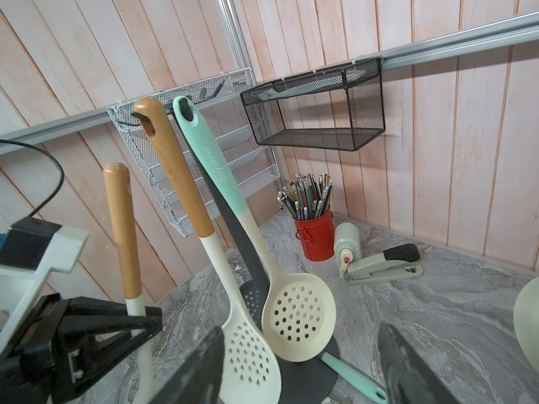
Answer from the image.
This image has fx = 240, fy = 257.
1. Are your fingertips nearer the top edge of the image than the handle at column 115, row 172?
no
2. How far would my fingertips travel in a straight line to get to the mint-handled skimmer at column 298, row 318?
0.255 m
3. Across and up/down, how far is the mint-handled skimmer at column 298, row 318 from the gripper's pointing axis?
left 0.011 m, down 0.192 m
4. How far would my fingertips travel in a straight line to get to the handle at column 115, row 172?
0.210 m
